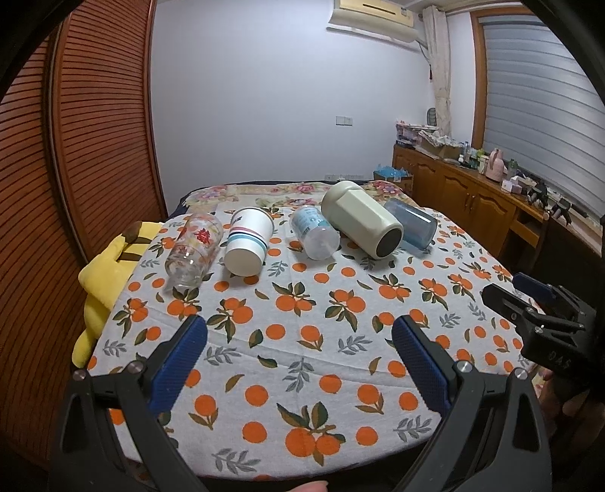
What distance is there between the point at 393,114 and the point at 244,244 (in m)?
2.442

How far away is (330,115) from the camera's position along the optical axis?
1930mm

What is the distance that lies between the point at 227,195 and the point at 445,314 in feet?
4.068

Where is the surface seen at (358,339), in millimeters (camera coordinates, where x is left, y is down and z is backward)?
(-62, 94, -232)

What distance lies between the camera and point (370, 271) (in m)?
0.332

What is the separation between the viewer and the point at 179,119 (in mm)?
1681

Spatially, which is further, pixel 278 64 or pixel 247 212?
pixel 278 64

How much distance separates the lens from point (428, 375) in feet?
0.225

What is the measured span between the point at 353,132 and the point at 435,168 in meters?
0.897

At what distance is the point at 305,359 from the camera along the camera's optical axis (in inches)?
8.28

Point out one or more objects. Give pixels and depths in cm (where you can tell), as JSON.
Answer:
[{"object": "orange-print cover", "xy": [302, 322], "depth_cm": 25.0}, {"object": "yellow plush toy", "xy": [106, 273], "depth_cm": 38.4}, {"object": "blue label", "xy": [313, 231], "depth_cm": 32.7}, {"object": "blue translucent cup", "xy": [411, 229], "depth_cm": 37.3}, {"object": "big cream tumbler", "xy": [360, 223], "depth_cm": 33.9}, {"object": "wooden wardrobe", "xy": [76, 151]}]

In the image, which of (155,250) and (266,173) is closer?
(155,250)

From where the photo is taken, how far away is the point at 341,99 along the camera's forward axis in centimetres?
185.1

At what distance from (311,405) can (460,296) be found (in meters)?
0.264

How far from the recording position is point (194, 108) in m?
1.657

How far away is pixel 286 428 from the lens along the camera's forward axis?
0.492 ft

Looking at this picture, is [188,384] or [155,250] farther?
[155,250]

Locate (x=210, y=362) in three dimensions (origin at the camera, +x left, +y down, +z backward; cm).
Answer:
(8.9, 10.9, -19.9)
